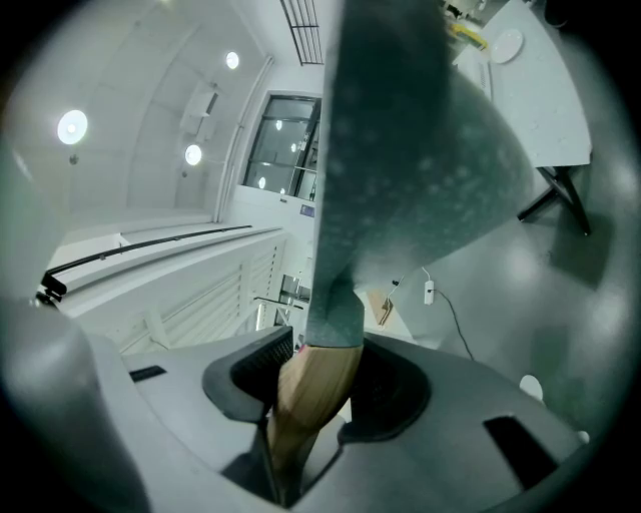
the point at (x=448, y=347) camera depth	32.1 inches
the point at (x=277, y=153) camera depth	178.3 inches
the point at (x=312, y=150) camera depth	169.7 inches
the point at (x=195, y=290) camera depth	68.5 inches
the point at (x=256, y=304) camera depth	56.1 inches
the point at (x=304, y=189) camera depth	187.0 inches
